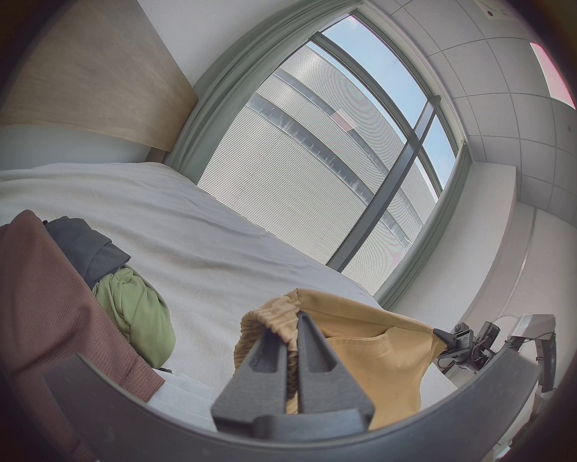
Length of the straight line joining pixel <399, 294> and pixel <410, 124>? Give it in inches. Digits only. 76.5
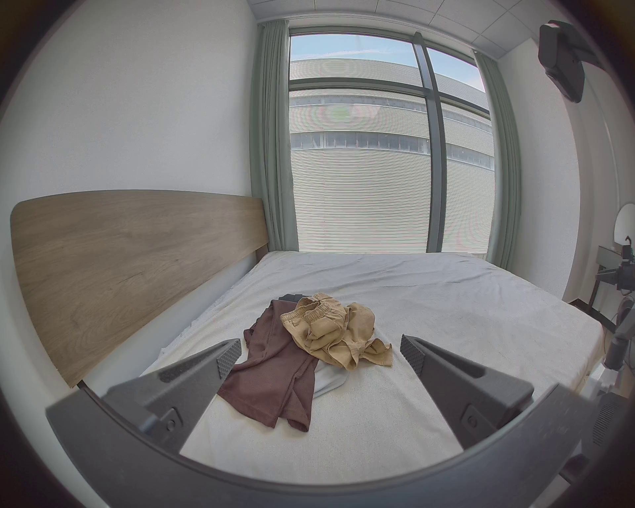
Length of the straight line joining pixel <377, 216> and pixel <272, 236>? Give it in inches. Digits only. 38.5
